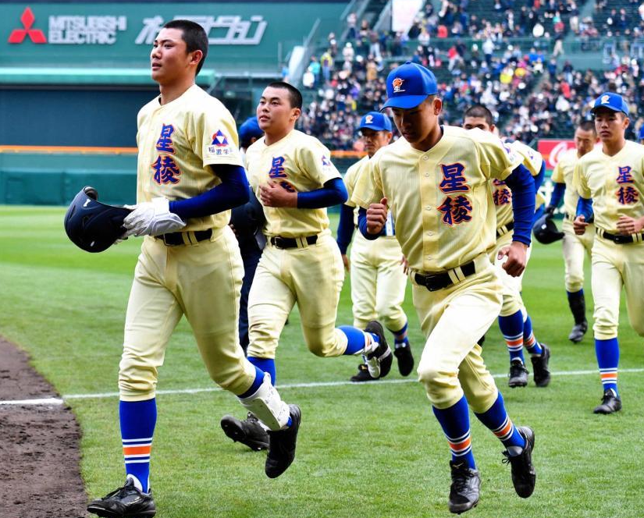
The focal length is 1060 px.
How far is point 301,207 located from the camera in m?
6.57

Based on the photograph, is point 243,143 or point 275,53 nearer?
point 243,143

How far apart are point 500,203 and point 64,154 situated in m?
31.5

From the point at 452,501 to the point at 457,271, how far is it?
3.59 ft

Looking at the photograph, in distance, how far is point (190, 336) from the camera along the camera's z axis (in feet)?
36.2

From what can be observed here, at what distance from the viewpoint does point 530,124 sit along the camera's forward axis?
35740mm

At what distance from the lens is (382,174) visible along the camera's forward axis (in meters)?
5.31

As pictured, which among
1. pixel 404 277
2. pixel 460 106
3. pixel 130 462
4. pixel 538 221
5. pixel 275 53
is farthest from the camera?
pixel 275 53

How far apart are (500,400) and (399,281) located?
3831mm

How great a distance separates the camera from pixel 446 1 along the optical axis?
1739 inches

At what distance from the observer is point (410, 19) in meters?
44.2

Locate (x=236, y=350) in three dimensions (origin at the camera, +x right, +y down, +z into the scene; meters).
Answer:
(-0.42, 0.45, 5.18)

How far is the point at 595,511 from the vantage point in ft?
16.4

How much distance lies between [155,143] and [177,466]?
189 centimetres

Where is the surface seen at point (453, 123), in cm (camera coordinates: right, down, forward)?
(457, -472, 3677)

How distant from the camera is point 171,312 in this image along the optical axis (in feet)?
16.6

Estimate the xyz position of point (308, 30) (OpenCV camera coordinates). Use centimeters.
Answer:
(-60, -1038, 4788)

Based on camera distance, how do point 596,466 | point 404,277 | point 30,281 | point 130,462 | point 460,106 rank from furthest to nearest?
point 460,106 > point 30,281 > point 404,277 > point 596,466 > point 130,462

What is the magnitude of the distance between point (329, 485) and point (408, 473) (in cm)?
48

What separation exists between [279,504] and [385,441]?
1424 mm

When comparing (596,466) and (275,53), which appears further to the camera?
(275,53)

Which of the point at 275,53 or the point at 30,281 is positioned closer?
the point at 30,281

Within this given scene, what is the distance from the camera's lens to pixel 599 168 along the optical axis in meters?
8.15
